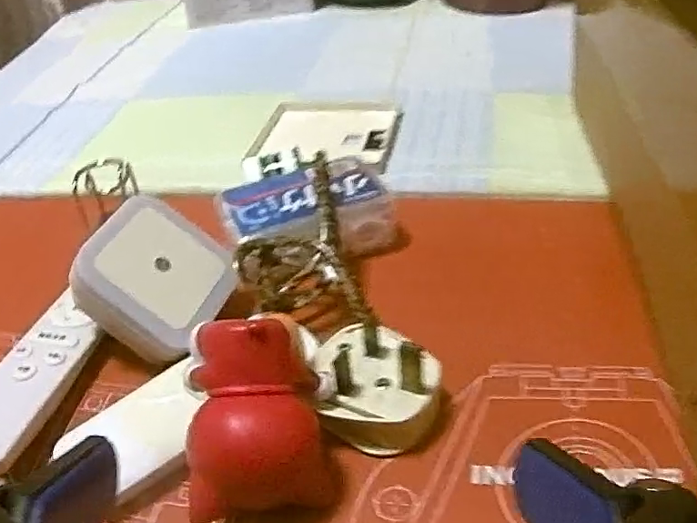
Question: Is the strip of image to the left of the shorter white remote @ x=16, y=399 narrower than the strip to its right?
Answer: Yes.

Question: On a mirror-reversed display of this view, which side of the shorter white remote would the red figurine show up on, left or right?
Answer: Left.

